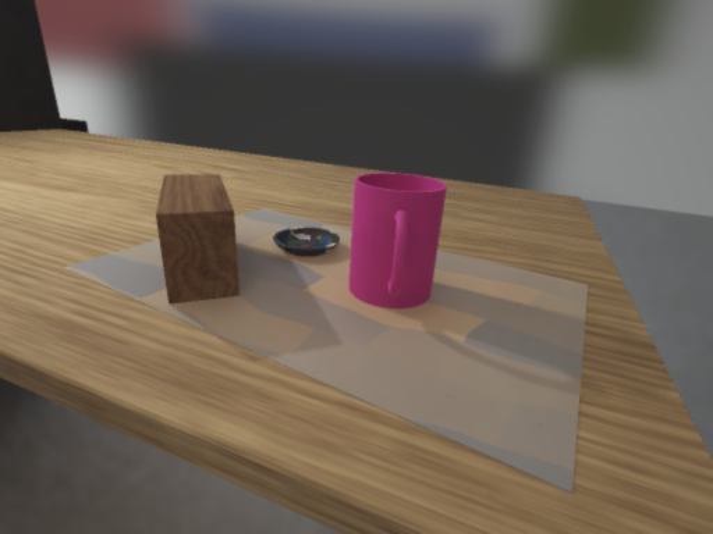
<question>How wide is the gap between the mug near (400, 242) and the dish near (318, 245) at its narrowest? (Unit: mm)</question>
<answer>57</answer>
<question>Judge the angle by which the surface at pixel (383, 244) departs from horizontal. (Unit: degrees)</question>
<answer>90</answer>
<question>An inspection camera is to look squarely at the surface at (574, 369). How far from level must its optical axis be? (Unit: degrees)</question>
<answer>88</answer>
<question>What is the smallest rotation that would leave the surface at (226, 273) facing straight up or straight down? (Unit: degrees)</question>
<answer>90</answer>
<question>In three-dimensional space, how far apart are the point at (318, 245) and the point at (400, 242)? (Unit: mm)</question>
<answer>212</answer>
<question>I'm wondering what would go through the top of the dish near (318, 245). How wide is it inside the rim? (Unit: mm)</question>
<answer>74</answer>
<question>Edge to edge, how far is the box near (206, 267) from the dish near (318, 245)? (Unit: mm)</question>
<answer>53</answer>
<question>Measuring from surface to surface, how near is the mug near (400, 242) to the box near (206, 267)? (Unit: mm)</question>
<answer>107</answer>
